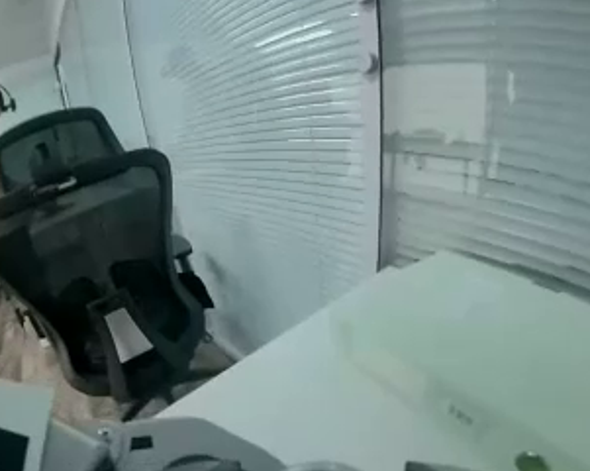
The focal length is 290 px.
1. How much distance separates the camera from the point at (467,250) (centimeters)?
Close to 40.9 cm.
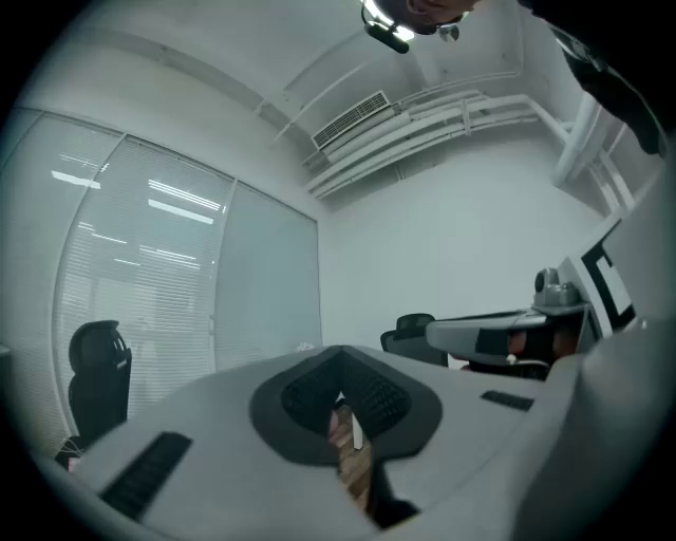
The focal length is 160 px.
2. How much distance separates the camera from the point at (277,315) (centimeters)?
Close to 123.7 cm.
